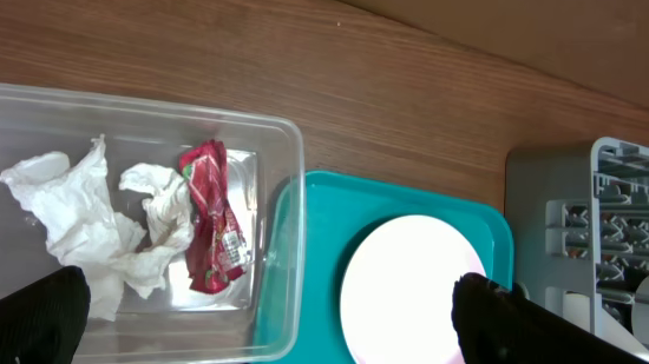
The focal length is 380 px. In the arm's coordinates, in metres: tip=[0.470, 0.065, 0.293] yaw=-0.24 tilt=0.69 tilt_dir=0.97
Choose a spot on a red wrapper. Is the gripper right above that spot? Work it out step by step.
Red wrapper: at (215, 256)
Going straight down, the gripper lands at: (189, 239)
Error right in the image ≈ 0.023 m
Error up in the image ≈ -0.015 m
Image right, in the arm's axes = (cos(yaw), sin(yaw)) = (cos(-0.24), sin(-0.24)) = (0.971, -0.238)
Image up, in the arm's axes = (-sin(yaw), cos(yaw)) = (0.238, 0.971)
Move = error right × image right + error up × image up = 0.023 × (0.971, -0.238) + (-0.015) × (0.238, 0.971) = (0.019, -0.020) m
Goal = tip + move = (0.470, 0.065) + (0.019, -0.020) = (0.489, 0.045) m
Distance to move = √(0.019² + (-0.020)²) = 0.028 m
Lined up (within 0.02 m)? 0.028 ≥ 0.02, so no
